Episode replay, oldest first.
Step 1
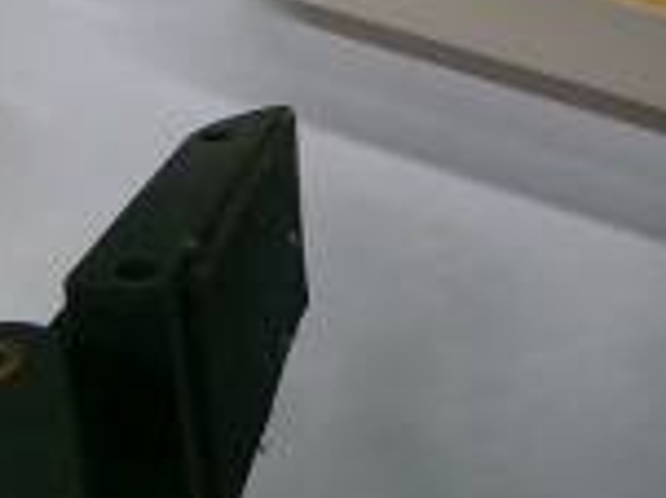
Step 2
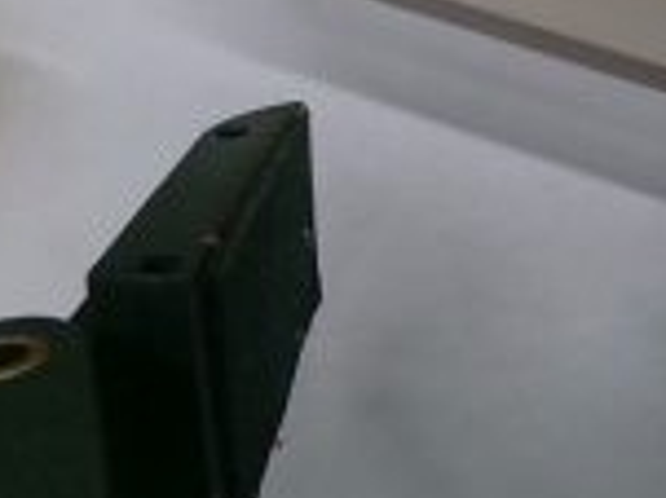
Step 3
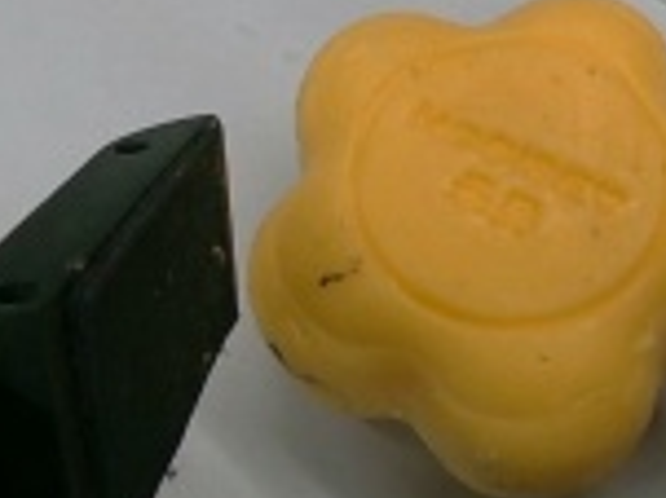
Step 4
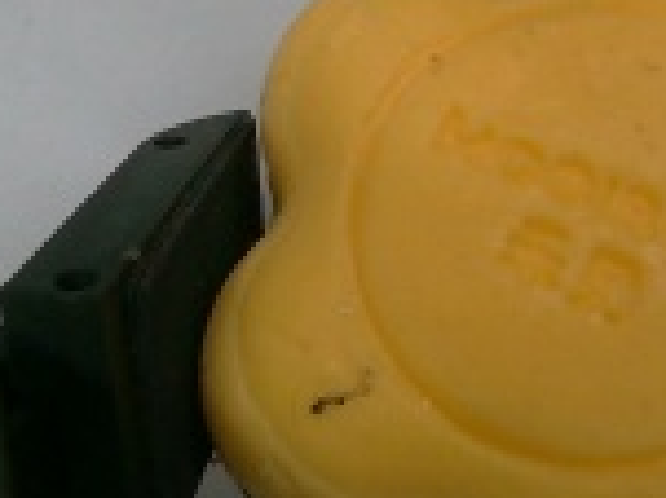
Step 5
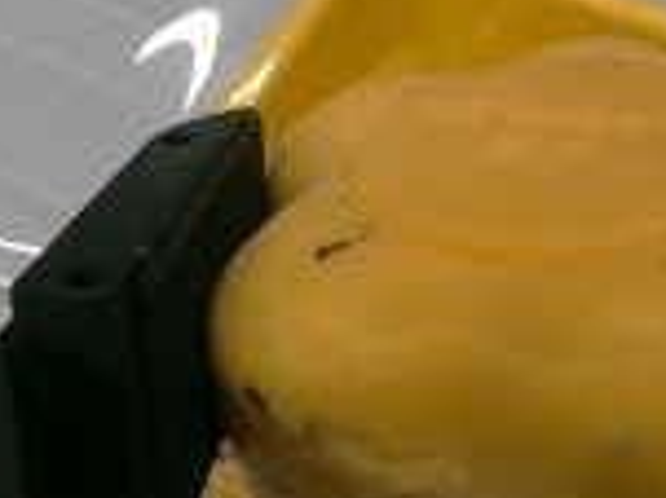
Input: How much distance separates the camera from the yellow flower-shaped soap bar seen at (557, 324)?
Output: 7 cm
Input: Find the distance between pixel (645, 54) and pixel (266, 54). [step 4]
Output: 5 cm
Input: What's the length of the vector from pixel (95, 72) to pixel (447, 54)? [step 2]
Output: 5 cm
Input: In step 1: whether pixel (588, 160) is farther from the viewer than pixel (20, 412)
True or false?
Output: true
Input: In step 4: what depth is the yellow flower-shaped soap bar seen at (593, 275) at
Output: 7 cm
